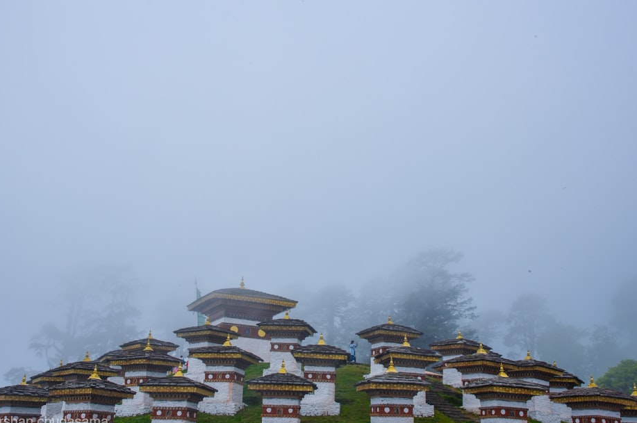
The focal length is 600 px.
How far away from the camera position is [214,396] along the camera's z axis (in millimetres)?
29822

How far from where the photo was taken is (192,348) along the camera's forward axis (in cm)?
3273

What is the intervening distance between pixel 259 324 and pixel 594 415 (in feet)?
61.3

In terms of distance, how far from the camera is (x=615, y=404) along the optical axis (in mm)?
27846

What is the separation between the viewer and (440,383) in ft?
115

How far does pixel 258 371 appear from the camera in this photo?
36650 millimetres

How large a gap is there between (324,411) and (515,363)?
435 inches

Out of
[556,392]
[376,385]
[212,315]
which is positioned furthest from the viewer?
[212,315]

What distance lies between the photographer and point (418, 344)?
7558cm

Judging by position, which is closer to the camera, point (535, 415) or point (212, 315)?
point (535, 415)

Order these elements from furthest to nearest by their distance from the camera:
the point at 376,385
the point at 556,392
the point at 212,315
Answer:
the point at 212,315 → the point at 556,392 → the point at 376,385

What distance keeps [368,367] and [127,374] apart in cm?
1555

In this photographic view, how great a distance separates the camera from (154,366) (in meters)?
30.9

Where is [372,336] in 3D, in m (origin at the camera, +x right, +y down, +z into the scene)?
(3.25, 7.54, 36.26)

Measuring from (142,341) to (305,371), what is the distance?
13.1 metres

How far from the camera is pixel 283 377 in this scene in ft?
85.6

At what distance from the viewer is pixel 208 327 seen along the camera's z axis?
3402cm

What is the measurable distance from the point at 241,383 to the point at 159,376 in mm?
4318

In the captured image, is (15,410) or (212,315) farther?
(212,315)

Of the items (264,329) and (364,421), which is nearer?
(364,421)

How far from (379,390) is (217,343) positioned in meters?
12.2

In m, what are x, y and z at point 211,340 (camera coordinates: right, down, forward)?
(-6.08, 7.37, 34.12)

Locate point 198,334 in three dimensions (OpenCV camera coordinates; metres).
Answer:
(-6.83, 7.01, 34.11)
